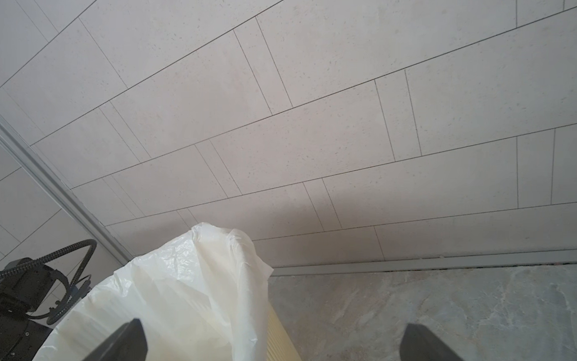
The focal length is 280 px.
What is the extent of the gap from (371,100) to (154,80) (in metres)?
0.35

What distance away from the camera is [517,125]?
15.51 inches

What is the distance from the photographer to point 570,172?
0.42 m

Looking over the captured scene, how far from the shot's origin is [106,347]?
7.5cm

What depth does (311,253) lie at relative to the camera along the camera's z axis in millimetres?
622

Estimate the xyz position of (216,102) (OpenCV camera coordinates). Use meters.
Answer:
(-0.120, -0.120, 0.454)

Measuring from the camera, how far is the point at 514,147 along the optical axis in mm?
411

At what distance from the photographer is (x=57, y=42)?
451mm

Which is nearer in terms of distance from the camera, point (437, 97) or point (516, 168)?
point (437, 97)

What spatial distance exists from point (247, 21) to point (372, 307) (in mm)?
473

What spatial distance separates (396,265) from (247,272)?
0.40m

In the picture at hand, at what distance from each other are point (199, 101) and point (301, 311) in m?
0.41

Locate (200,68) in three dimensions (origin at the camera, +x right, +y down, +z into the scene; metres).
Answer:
(-0.139, -0.163, 0.425)

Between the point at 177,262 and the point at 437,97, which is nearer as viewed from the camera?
the point at 177,262

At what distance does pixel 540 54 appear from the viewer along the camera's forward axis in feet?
1.13

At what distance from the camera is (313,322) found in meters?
0.53

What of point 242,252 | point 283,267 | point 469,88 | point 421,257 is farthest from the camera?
point 283,267

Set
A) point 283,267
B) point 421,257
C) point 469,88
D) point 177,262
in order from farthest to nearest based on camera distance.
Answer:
point 283,267 > point 421,257 > point 469,88 > point 177,262

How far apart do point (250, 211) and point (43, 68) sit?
46.3cm

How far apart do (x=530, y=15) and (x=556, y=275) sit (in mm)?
336

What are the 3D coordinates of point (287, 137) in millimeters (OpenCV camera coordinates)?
(-4, -67, 466)

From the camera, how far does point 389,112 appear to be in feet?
1.36

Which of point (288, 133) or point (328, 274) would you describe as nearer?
point (288, 133)
